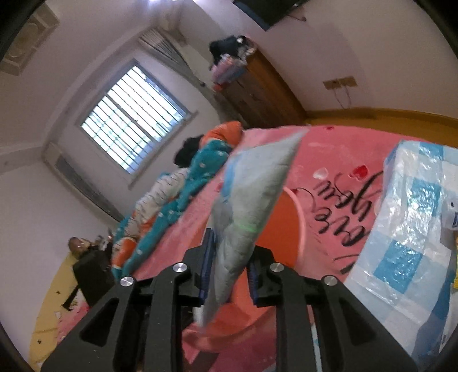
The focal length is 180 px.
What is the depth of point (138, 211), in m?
1.165
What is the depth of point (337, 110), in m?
1.343
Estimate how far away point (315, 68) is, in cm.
113.4
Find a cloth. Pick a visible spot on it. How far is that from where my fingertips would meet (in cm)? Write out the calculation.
Where the fingertips would meet: at (232, 238), depth ~ 12.9 cm
Cloth: at (229, 132), depth ~ 113.3 cm
Forward = object depth - fingertip depth = 113.3 - 12.9 = 100.4 cm
Right of the fingertips ~ -1.0 cm
Down from the fingertips ~ -42.1 cm
Distance = sqrt(forward**2 + right**2 + down**2) = sqrt(100.4**2 + (-1.0)**2 + (-42.1)**2) = 108.9 cm
